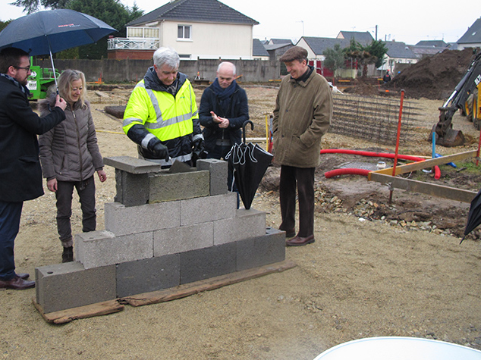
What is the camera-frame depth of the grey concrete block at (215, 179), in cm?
390.8
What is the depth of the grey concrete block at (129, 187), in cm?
349.3
